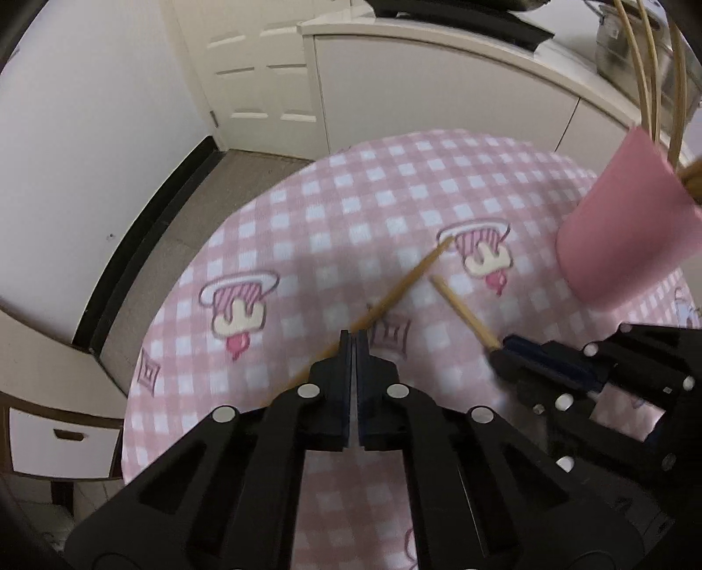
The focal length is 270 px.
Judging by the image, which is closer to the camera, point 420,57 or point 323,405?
point 323,405

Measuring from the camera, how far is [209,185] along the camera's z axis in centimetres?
125.8

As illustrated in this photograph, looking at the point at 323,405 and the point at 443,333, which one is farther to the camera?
the point at 443,333

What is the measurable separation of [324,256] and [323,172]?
7.4 cm

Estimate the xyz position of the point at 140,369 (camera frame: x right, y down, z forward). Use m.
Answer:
(-0.142, 0.066, 0.130)

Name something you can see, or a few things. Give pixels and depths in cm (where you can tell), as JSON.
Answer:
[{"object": "pink checked tablecloth", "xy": [351, 211], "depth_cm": 17.6}, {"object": "slanted chopstick", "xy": [408, 281], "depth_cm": 15.1}, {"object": "pink cup", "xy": [628, 237]}]

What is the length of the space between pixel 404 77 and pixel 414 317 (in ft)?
1.115

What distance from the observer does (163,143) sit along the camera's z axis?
1022 millimetres

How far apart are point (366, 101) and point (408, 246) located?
1.054 feet

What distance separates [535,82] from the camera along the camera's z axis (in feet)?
0.729

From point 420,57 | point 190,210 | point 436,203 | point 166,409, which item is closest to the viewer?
point 166,409

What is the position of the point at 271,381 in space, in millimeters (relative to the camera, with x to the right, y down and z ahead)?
(-43, 58, 129)

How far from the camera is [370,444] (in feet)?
0.219

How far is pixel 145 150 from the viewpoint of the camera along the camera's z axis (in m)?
0.932

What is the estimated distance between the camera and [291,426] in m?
0.062

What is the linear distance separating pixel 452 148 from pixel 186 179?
153.5 centimetres

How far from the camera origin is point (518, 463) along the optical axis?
0.156 ft

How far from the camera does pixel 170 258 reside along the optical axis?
3.464 ft
